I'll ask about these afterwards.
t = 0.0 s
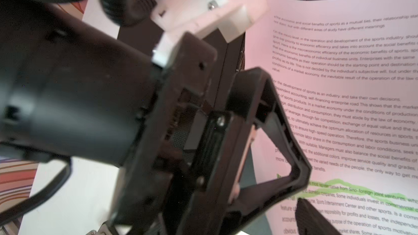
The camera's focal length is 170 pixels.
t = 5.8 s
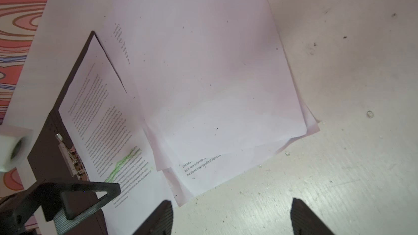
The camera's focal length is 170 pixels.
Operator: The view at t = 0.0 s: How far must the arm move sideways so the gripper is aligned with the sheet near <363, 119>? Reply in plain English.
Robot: The left/right displacement of the sheet near <363, 119> relative to the tool tip is 13 cm right.
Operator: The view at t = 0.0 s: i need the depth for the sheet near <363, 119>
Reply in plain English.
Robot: The depth at the sheet near <363, 119> is 17 cm.
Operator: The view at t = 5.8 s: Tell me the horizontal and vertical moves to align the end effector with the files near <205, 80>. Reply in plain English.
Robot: The end effector points straight at the files near <205, 80> after shifting 3 cm left and 3 cm up.
